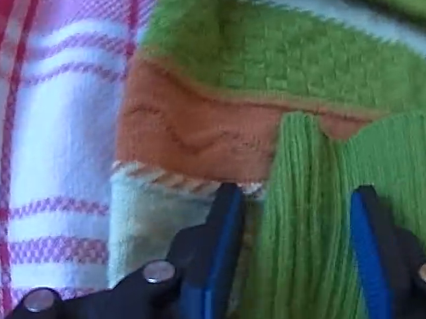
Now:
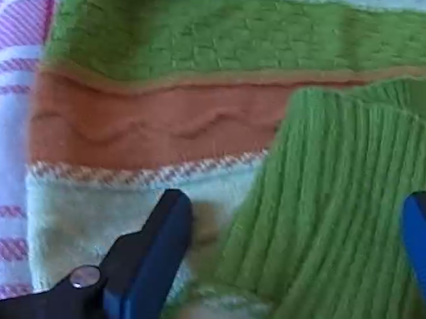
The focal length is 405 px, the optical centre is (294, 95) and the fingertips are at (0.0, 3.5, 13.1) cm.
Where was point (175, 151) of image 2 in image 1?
[264, 169]
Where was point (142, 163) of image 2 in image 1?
[231, 176]
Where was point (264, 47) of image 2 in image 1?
[346, 79]
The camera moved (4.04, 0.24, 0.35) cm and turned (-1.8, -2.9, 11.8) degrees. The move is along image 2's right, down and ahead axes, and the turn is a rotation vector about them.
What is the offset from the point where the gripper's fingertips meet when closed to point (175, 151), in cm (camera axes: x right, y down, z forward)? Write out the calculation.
Same point in image 1: (264, 169)
Lens distortion: small
With the camera's turn undone = (264, 169) rotated by (1.8, 2.9, -11.8) degrees = (299, 158)
Disparity in x = 299 - 175 = 124 px
Pixels from centre = 299 - 294 = 5 px
Depth = (focal length × move right - pixels from centre × move ahead) / disparity = (405 × 4.04 - 5 × 0.35) / 124 = (1636.2 - 1.75) / 124 = 1634.45 / 124 = 13.2 cm
Right of the camera = (x - centre x) × depth / focal length = (175 - 294) × 13.2 / 405 = -3.9 cm
Down from the camera = (y - centre y) × depth / focal length = (151 - 95) × 13.2 / 405 = 1.8 cm
Offset = (right, down, depth) - fingertips = (-3.9, 1.8, 13.2) - (0.0, 3.5, 13.1) = (-3.9, -1.7, 0.1) cm
Between the fingers? maybe
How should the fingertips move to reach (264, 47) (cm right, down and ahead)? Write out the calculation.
Same point in image 1: (346, 79)
Lens distortion: small
With the camera's turn undone = (346, 79) rotated by (1.8, 2.9, -11.8) degrees = (361, 54)
Disparity in x = 361 - 264 = 97 px
Pixels from centre = 361 - 294 = 67 px
Depth = (focal length × move right - pixels from centre × move ahead) / disparity = (405 × 4.04 - 67 × 0.35) / 97 = (1636.2 - 23.45) / 97 = 1612.75 / 97 = 16.6 cm
Right of the camera = (x - centre x) × depth / focal length = (264 - 294) × 16.6 / 405 = -1.2 cm
Down from the camera = (y - centre y) × depth / focal length = (47 - 95) × 16.6 / 405 = -2.0 cm
Offset = (right, down, depth) - fingertips = (-1.2, -2.0, 16.6) - (0.0, 3.5, 13.1) = (-1.2, -5.5, 3.5) cm
Between the fingers? no
